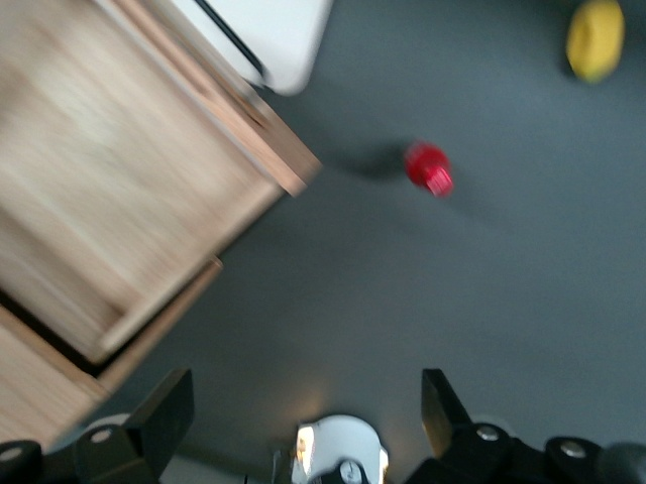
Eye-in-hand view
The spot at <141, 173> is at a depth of 36.7 centimeters.
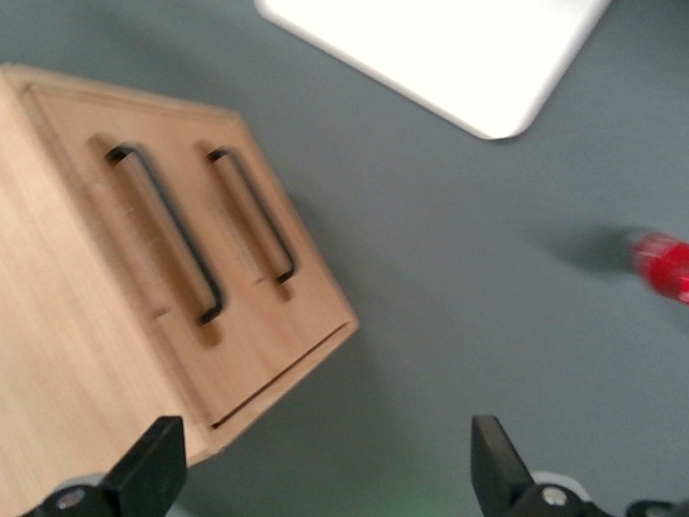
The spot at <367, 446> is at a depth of 69.9 centimeters.
